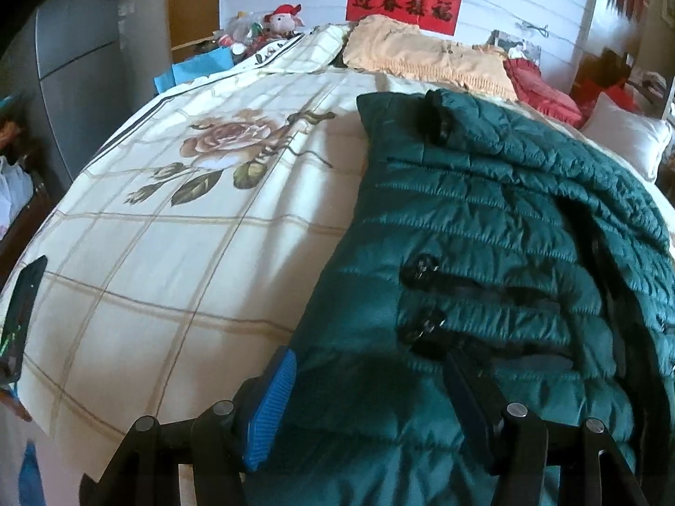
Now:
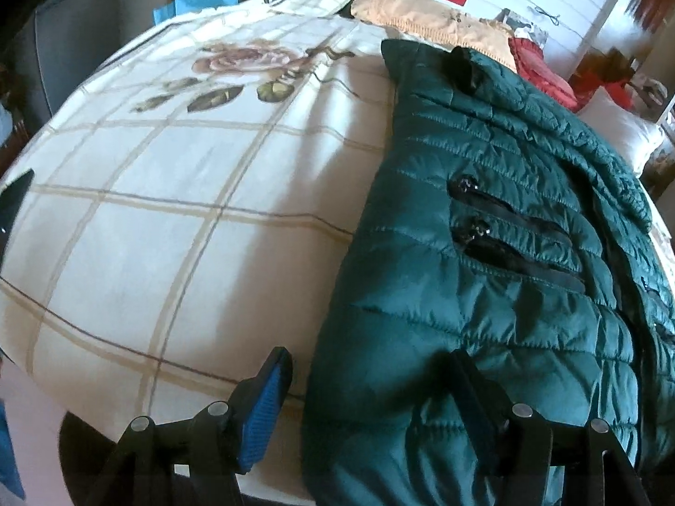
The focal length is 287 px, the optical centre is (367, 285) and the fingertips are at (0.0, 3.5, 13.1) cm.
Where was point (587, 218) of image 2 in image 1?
[584, 266]
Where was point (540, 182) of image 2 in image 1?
[525, 237]
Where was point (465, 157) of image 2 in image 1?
[429, 230]
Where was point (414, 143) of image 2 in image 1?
[368, 227]
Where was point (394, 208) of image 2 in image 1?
[325, 320]
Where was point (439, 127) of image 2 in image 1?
[402, 197]
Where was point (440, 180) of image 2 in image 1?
[391, 268]
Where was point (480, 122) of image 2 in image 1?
[458, 176]
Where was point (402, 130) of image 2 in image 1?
[360, 210]
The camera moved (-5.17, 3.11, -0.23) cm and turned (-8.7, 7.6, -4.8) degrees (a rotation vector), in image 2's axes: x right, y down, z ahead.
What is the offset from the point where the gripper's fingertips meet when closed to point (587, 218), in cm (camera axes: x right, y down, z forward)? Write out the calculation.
In image 1: (584, 266)
Lens distortion: too large to triangulate
Depth by eye ≈ 20.2 cm
Right of the camera ≈ 20.3 cm
Down from the camera ≈ -6.1 cm
From the fingertips = (right, down, depth) - fingertips = (20.3, -6.1, 20.2) - (0.0, 3.5, 13.1) = (20.3, -9.6, 7.1) cm
Is that point where the fingertips would close? no
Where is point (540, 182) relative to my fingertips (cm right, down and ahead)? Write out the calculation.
In image 1: (525, 237)
Lens distortion: too large to triangulate
Depth by eye ≈ 20.6 cm
Right of the camera ≈ 15.1 cm
Down from the camera ≈ -8.9 cm
From the fingertips = (right, down, depth) - fingertips = (15.1, -8.9, 20.6) - (0.0, 3.5, 13.1) = (15.1, -12.4, 7.5) cm
Is that point where the fingertips would close? no
